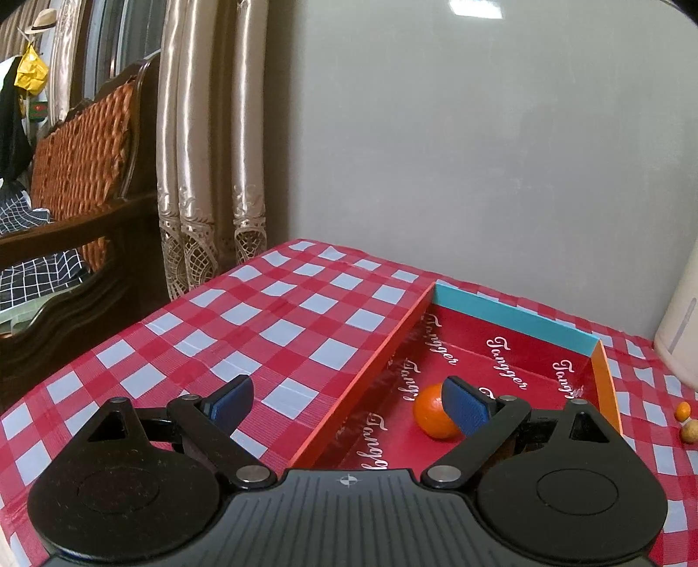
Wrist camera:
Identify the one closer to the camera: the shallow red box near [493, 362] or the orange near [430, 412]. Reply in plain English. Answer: From the camera's viewpoint, the closer of the shallow red box near [493, 362] and the orange near [430, 412] is the orange.
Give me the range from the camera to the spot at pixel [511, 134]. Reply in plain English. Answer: Measured from the camera, the spot at pixel [511, 134] is 36.2 centimetres away.
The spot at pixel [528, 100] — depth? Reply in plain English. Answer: Seen from the camera, the spot at pixel [528, 100] lies at a depth of 32.9 centimetres.
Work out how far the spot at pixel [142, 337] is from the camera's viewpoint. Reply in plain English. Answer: Measured from the camera, the spot at pixel [142, 337] is 27.7 centimetres away.
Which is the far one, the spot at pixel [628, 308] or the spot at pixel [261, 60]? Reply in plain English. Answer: Comparing the spot at pixel [628, 308] with the spot at pixel [261, 60], the object at greater depth is the spot at pixel [261, 60].
